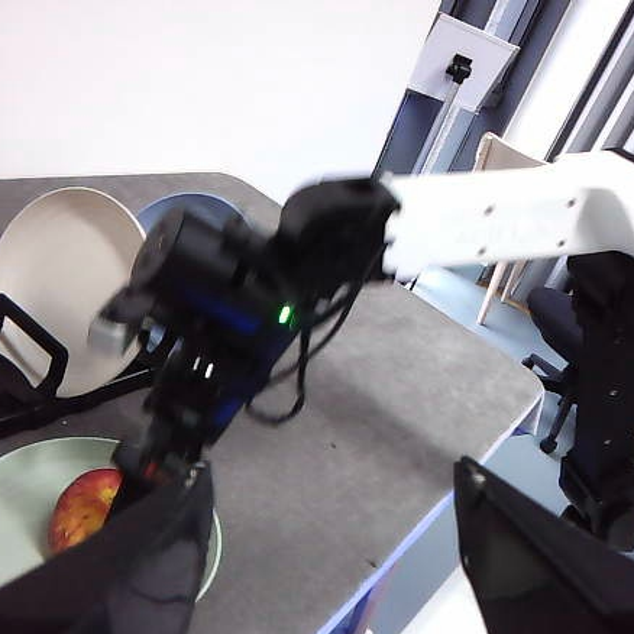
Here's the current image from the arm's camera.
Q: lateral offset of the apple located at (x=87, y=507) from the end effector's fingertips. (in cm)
left by 19.1 centimeters
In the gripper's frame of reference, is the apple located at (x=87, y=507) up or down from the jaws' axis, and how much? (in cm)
down by 22.2 centimeters
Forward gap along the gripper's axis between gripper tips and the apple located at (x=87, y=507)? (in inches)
12.6 inches
